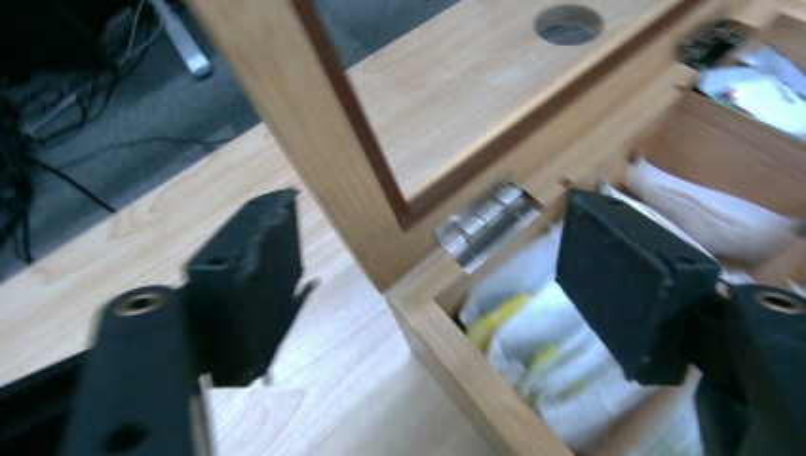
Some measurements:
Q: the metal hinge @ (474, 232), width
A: Looks like 1.7 centimeters.
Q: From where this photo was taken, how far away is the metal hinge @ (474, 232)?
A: Its depth is about 15.1 centimeters.
